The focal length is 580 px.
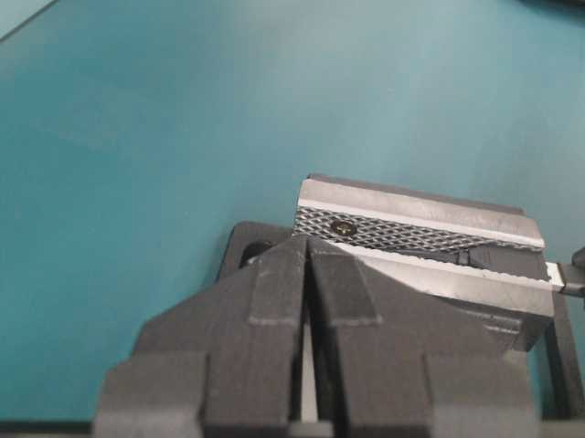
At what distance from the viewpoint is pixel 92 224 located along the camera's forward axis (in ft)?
0.976

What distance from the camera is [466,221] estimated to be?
246mm

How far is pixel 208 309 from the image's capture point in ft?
0.313

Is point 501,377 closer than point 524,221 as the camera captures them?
Yes

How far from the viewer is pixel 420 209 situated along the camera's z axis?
0.248m

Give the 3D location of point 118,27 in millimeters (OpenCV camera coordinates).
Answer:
(-120, -138, 424)

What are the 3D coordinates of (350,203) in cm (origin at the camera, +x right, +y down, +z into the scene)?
(2.9, -0.5, 24.7)

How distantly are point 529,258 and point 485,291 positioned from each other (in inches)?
1.21

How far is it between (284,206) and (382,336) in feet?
0.773

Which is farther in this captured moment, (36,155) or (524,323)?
(36,155)

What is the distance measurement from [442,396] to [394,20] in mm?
442

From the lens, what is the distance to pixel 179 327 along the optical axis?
0.089 meters

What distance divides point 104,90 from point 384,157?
183 mm

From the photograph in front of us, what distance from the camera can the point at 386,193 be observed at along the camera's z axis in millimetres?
253

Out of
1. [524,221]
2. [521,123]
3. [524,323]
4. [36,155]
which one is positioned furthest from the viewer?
[521,123]

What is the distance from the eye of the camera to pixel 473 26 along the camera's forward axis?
0.475 m

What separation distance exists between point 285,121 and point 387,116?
0.225 feet

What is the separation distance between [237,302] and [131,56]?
13.47 inches

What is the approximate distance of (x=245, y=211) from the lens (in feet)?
1.030

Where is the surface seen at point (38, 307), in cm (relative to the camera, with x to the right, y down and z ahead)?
(-11.0, 4.1, 26.3)

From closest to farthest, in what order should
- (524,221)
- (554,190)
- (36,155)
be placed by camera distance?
(524,221) → (36,155) → (554,190)

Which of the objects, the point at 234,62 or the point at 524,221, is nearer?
the point at 524,221

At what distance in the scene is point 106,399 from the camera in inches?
2.82
